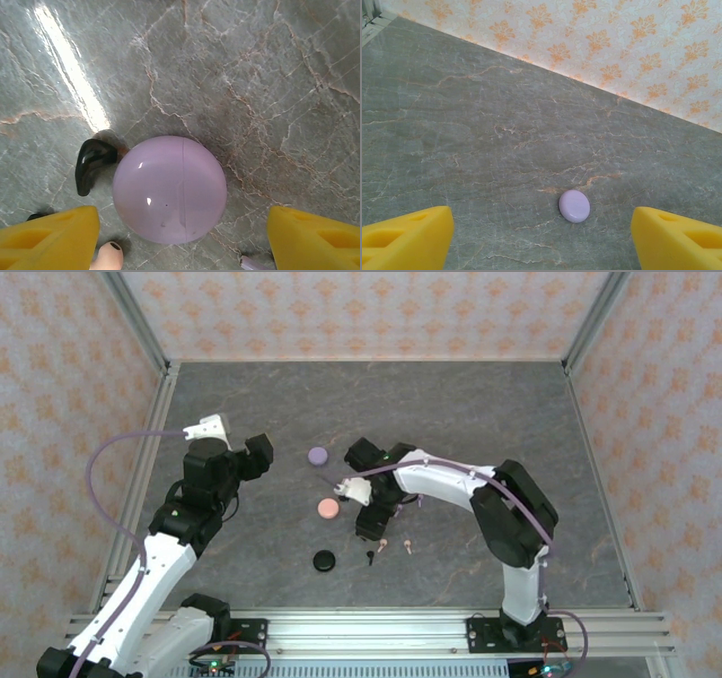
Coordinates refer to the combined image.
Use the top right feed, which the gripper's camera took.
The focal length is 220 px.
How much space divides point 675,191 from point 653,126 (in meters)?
0.174

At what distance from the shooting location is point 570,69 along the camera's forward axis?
56.5 centimetres

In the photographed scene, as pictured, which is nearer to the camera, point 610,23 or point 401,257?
point 401,257

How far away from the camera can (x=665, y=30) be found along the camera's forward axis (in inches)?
18.64

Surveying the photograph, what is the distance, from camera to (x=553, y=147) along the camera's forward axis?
0.408 m

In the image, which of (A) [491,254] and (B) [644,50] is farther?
(B) [644,50]

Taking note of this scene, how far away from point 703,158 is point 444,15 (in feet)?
2.314

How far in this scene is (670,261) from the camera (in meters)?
0.067

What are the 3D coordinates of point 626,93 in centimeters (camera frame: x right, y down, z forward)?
(23.9, -11.5, 60.8)

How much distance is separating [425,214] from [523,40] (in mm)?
506

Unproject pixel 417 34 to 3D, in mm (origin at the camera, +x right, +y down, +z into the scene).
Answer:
(-259, -214, 464)

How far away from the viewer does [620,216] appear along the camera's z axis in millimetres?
370

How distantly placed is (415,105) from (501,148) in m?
0.159

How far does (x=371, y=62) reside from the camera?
385mm

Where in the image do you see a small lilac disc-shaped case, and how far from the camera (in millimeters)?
(574, 205), 332 millimeters

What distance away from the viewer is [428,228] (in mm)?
76

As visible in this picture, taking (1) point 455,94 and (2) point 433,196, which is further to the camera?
(1) point 455,94

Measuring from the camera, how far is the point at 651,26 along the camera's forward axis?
18.47 inches
